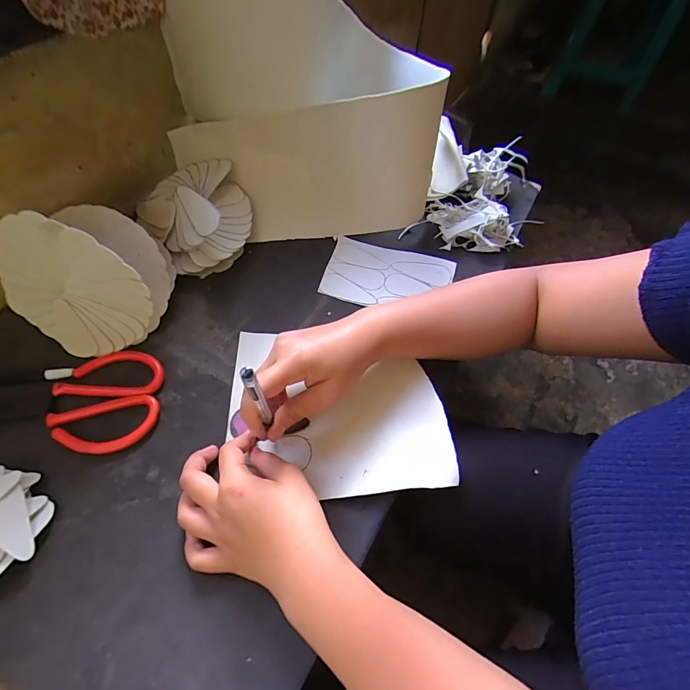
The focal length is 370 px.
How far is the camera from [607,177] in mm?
1380

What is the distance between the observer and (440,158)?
0.515 metres

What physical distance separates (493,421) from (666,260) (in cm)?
62.1

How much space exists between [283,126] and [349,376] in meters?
0.307

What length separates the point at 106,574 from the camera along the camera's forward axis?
0.904ft

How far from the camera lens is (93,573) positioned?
27.6 centimetres

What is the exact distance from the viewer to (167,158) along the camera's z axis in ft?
1.608

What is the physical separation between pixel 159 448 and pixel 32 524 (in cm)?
9.9

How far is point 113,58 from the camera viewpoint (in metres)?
0.389

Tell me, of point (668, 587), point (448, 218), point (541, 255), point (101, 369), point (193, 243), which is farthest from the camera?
point (541, 255)

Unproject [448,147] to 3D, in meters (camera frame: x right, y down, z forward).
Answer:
(0.142, -0.270, 0.506)

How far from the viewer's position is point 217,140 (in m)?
0.455

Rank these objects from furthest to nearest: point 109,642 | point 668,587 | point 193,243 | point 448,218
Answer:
point 448,218 → point 193,243 → point 109,642 → point 668,587

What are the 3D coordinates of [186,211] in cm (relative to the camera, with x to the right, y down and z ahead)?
(-17.7, -14.8, 41.3)

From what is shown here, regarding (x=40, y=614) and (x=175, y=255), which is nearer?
(x=40, y=614)

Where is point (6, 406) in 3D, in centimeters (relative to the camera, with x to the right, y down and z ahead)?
(-31.2, 5.7, 34.1)

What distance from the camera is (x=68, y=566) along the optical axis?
27.8 centimetres

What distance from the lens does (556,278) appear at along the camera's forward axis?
0.364 meters

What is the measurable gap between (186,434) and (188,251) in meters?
0.205

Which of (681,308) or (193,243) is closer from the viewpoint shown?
(681,308)

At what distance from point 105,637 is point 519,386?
0.851 metres

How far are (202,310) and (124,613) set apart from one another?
0.901ft

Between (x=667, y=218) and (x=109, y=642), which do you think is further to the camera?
(x=667, y=218)
